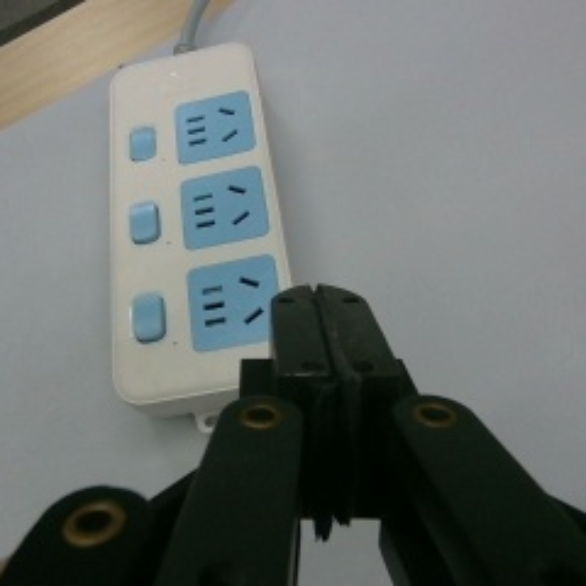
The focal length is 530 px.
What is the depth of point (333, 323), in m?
0.100
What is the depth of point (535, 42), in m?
0.264
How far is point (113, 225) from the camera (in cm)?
21.9
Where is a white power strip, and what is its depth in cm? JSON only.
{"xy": [201, 267], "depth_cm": 20.5}
